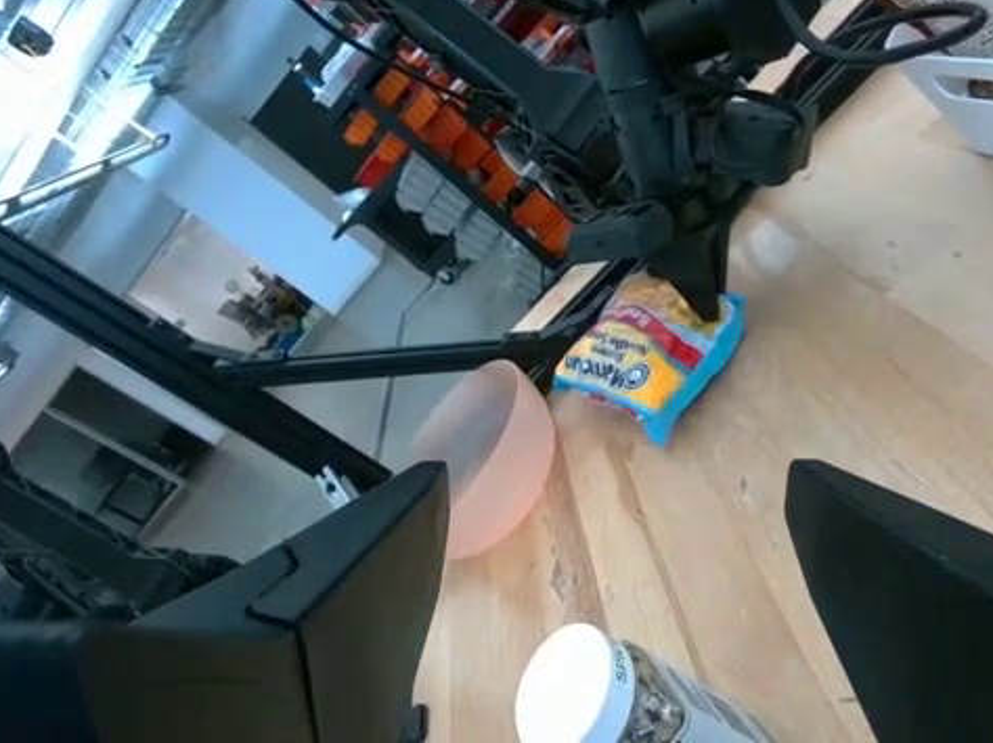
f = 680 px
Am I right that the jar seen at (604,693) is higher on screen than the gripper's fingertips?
No.

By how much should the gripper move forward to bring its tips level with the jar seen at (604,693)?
0.068 m or so.

